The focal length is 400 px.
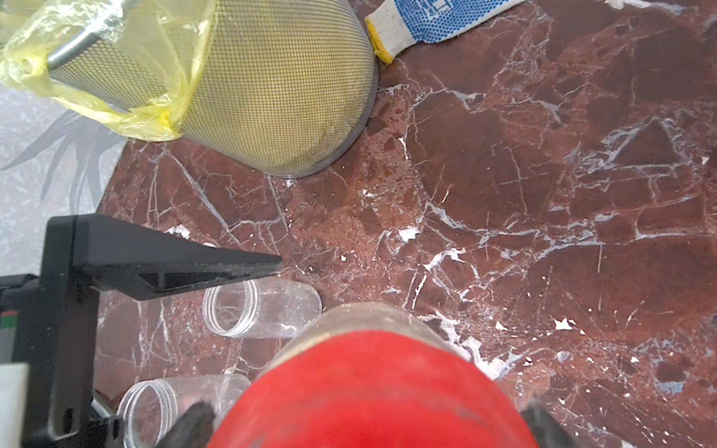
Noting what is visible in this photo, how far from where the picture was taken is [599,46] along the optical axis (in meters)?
0.369

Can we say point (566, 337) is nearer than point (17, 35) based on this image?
No

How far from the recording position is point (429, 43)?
45.3 cm

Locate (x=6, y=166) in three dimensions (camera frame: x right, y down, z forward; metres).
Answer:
(-0.556, -0.086, 0.635)

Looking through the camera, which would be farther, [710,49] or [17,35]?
[710,49]

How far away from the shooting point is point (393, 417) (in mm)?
69

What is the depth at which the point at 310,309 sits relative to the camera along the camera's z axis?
428 millimetres

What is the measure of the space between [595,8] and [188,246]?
422mm

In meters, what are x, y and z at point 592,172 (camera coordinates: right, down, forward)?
(0.207, -0.044, 0.352)

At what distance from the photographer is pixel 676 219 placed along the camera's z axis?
1.044 ft

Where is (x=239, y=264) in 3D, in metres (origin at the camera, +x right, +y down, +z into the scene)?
(-0.051, 0.016, 0.174)

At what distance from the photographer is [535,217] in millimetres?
366

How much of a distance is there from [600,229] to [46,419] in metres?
0.373

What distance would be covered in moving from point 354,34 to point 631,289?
1.101 feet

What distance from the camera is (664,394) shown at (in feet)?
0.993

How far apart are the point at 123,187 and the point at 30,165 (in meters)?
0.157

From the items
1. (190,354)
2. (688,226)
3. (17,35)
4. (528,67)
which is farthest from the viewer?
(190,354)

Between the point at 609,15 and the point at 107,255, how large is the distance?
0.447 m

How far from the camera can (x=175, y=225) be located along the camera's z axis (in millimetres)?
583

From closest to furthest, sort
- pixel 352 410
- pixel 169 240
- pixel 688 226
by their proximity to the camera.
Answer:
pixel 352 410
pixel 169 240
pixel 688 226

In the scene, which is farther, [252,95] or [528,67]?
[528,67]

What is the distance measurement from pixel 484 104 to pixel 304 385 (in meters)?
0.391

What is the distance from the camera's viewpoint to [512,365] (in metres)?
0.351
